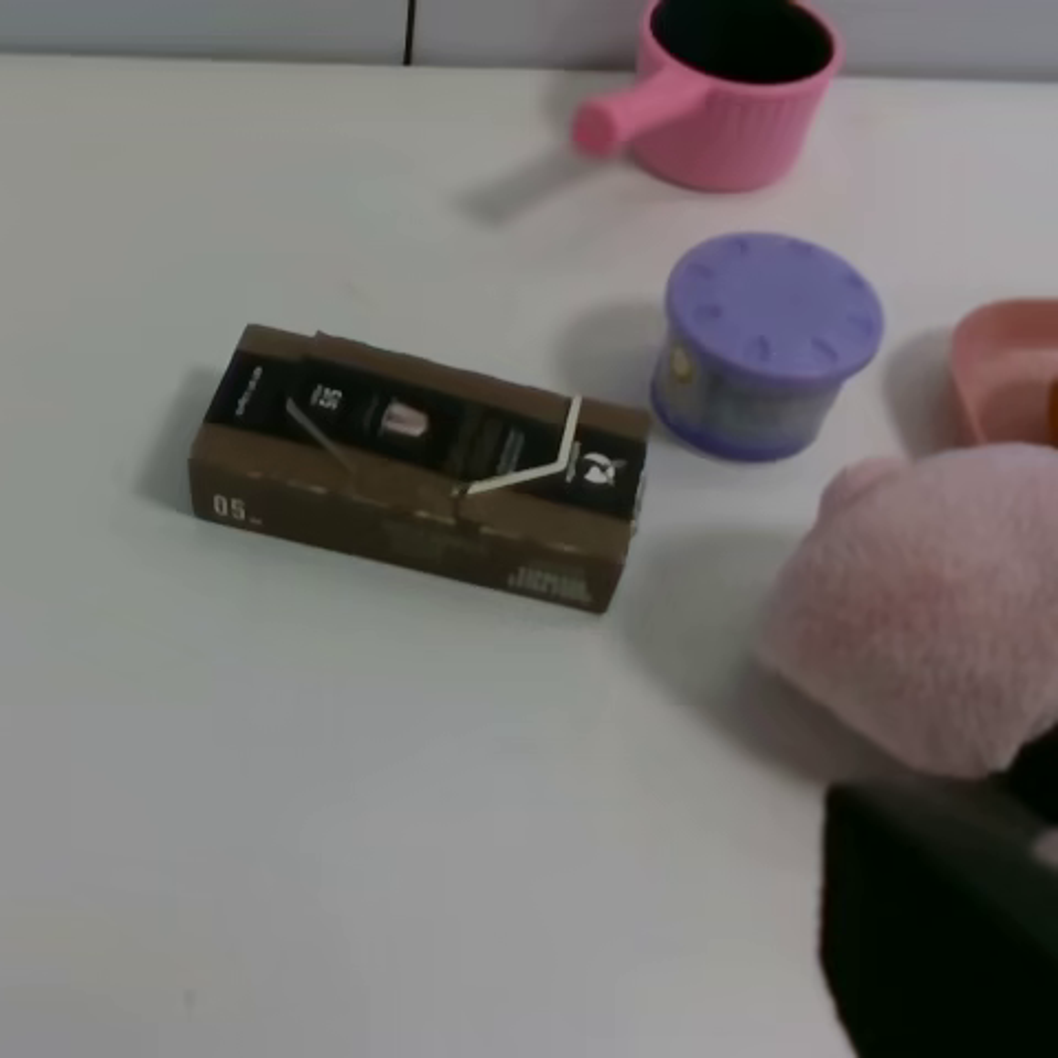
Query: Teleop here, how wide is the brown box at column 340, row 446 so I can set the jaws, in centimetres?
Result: ~7.3 centimeters
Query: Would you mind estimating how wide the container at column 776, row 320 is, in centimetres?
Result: ~6.7 centimeters
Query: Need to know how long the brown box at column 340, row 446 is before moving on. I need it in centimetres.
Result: ~15.1 centimeters
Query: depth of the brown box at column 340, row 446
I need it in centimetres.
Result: ~45.8 centimeters
